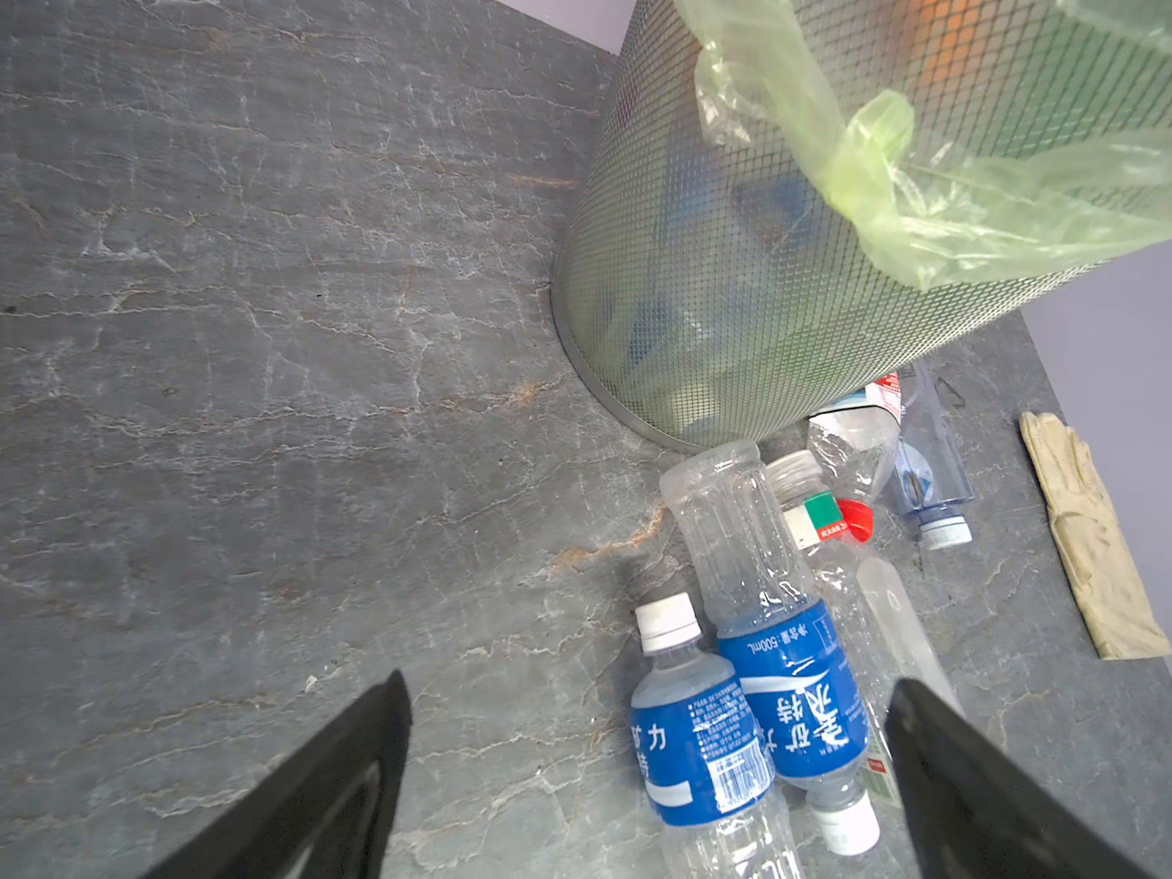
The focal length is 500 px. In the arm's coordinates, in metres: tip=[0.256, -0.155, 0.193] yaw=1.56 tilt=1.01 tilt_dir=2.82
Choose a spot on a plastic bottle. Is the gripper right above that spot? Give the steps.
Plastic bottle: pixel (707, 767)
Spot straight below the gripper: (466, 709)
Offset right in the picture ≈ 0.096 m
Offset up in the picture ≈ -0.023 m
Picture right, in the arm's axes = (cos(yaw), sin(yaw)) = (cos(1.56), sin(1.56)) = (0.011, 1.000)
Picture up, in the arm's axes = (-sin(yaw), cos(yaw)) = (-1.000, 0.011)
Move = offset right × picture right + offset up × picture up = 0.096 × (0.011, 1.000) + (-0.023) × (-1.000, 0.011) = (0.024, 0.096) m
New position = tip + move = (0.256, -0.155) + (0.024, 0.096) = (0.280, -0.059) m
Length of the move = √(0.024² + 0.096²) = 0.099 m
Lined up (within 0.02 m)? 0.099 ≥ 0.02, so no
